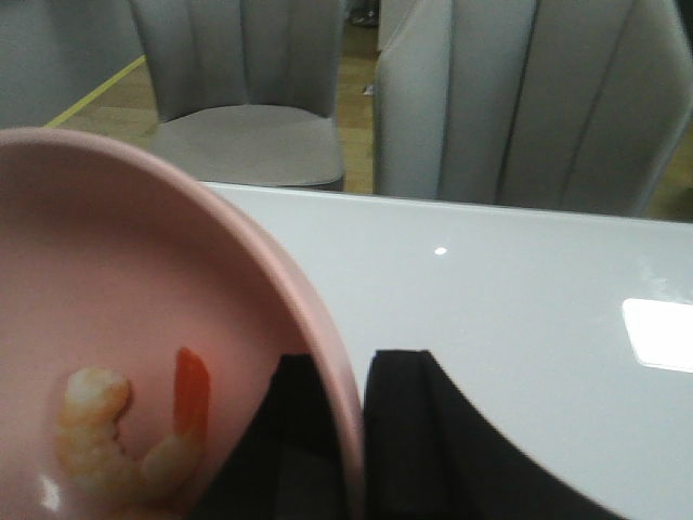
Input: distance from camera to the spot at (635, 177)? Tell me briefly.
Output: Roughly 84.1 centimeters from the viewpoint.
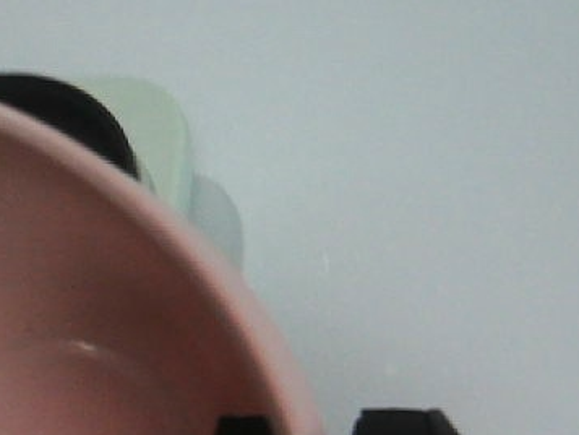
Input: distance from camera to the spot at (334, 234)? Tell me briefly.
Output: Roughly 42.5 centimeters from the viewpoint.
